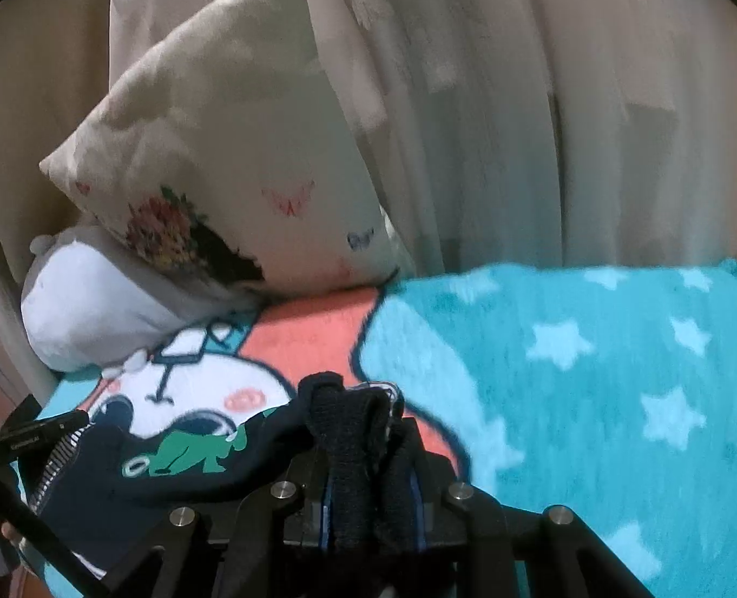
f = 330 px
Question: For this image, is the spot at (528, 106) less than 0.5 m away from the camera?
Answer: yes

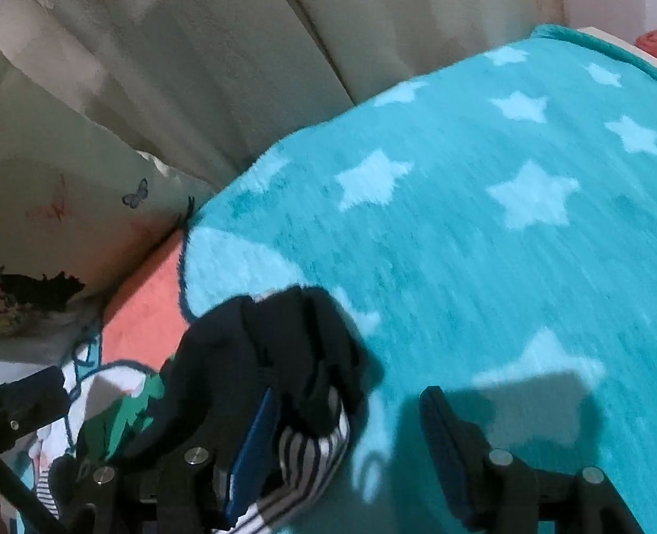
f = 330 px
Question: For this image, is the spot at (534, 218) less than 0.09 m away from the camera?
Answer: no

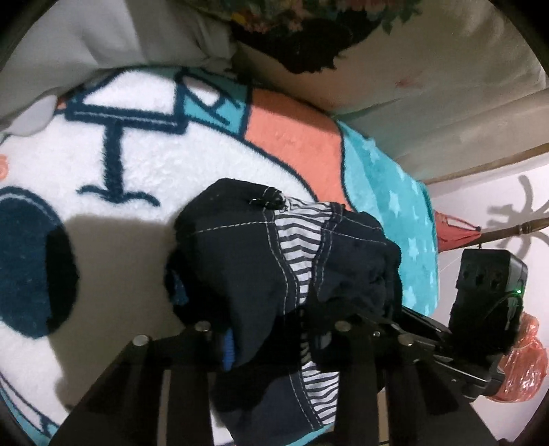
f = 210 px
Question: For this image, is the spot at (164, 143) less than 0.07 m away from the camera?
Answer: no

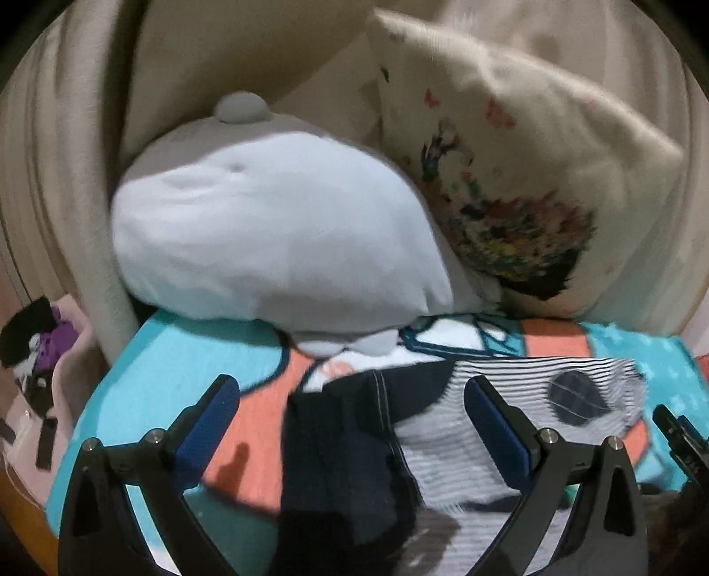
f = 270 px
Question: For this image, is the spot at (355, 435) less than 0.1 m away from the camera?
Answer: no

